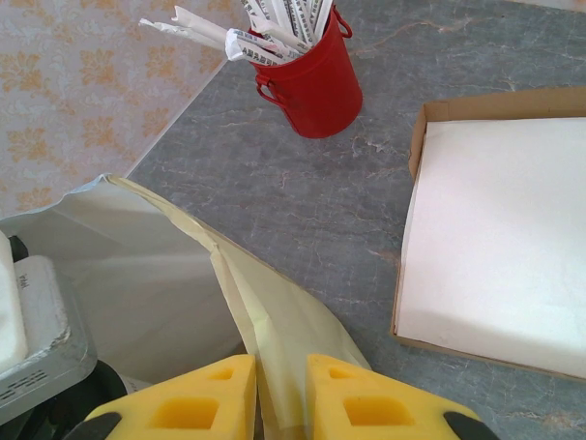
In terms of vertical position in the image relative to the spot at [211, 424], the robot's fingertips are further up.
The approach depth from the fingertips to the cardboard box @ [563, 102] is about 24.5 cm.
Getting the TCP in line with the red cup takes 3.5 cm right and 3.3 cm up.
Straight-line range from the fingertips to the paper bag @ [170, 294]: 18.5 cm.
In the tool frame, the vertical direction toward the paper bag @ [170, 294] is down.
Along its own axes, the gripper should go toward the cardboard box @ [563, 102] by 22.6 cm right and 3.3 cm up.
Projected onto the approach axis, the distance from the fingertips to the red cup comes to 32.7 cm.
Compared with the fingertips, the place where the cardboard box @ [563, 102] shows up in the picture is higher.
